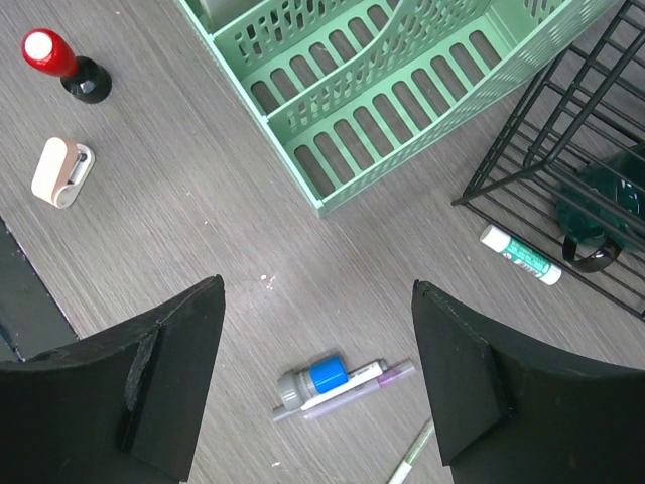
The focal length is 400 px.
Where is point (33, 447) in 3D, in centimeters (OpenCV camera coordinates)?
(-4.2, 3.0, 5.7)

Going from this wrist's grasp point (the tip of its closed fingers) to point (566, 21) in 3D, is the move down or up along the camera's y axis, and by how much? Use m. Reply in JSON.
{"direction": "up", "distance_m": 0.145}

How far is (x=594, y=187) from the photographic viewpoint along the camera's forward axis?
1.107 ft

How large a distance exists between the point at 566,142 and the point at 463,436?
7.70 inches

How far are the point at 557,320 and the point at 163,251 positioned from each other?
40.0cm

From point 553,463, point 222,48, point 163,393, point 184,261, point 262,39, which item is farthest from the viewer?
point 184,261

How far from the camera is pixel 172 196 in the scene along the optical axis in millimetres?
398

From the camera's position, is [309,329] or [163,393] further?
[309,329]

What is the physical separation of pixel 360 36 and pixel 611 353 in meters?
0.41

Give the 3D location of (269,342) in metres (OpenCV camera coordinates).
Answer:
(-0.054, 0.100, 0.392)

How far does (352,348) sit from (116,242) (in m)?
0.26

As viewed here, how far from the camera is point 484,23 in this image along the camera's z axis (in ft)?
1.29

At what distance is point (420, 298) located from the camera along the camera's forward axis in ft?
0.45

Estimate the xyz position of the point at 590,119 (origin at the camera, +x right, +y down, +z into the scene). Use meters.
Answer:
(0.265, -0.121, 0.388)

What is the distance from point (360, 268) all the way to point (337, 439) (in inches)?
6.70

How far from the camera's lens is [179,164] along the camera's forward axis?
39.9cm

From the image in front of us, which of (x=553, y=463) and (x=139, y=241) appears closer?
(x=553, y=463)

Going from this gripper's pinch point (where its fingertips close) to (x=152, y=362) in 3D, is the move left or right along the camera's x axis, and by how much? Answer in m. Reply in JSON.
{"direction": "left", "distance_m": 0.035}

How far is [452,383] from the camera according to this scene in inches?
4.02

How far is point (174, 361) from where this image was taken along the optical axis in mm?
100

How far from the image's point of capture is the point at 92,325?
1.295 feet

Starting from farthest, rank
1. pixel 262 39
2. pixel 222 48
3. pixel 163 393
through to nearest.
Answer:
pixel 262 39, pixel 222 48, pixel 163 393

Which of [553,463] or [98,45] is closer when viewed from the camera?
[553,463]

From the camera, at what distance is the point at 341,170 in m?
0.40

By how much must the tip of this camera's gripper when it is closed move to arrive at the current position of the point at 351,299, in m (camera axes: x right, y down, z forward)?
(0.030, 0.040, 0.244)

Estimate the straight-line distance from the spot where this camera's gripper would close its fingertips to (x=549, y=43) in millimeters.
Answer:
239

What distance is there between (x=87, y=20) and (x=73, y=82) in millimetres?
85
